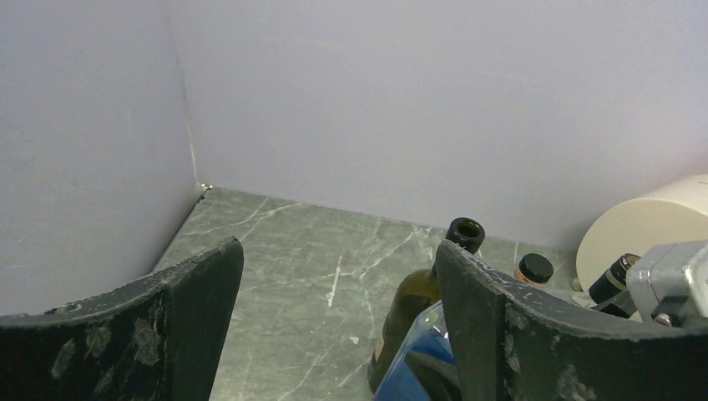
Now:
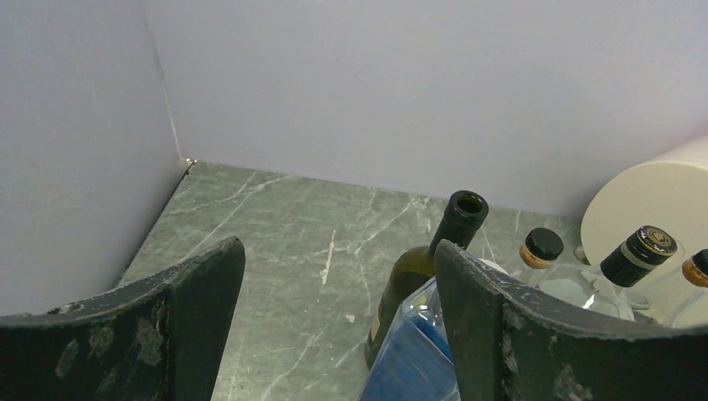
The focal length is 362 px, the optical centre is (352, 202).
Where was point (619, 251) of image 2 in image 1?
[605, 277]
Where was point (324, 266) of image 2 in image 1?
[330, 290]
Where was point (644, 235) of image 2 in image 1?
[625, 261]
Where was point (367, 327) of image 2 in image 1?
[371, 349]
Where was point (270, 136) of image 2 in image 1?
[282, 165]
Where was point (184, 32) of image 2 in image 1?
[210, 70]
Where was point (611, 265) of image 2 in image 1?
[598, 290]
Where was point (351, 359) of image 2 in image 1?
[355, 379]
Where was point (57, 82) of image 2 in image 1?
[100, 112]
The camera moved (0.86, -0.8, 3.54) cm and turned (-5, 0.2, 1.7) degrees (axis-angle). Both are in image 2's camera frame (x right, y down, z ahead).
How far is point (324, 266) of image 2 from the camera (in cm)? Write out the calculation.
Same point in image 1: (330, 290)
Lens distortion: small
Corrected for the turn = (330, 290) rotated by (5, -0.2, -1.7) degrees = (331, 258)
Parallax in y = 258 - 266 = -8 px, too small to triangulate
Depth: about 55.5 cm
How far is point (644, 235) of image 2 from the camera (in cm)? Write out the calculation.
Same point in image 1: (625, 261)
Lens distortion: small
Corrected for the turn = (625, 261) rotated by (5, -0.2, -1.7) degrees = (622, 221)
Parallax in x = 622 - 644 = -22 px
Pixels from centre = 622 - 352 = 270 px
Depth = (focal length * move right - pixels from centre * move ahead) / parallax = (362 * 0.86 - 270 * 3.54) / (-22) = (311.32 - 955.8) / (-22) = -644.48 / (-22) = 29.3 cm
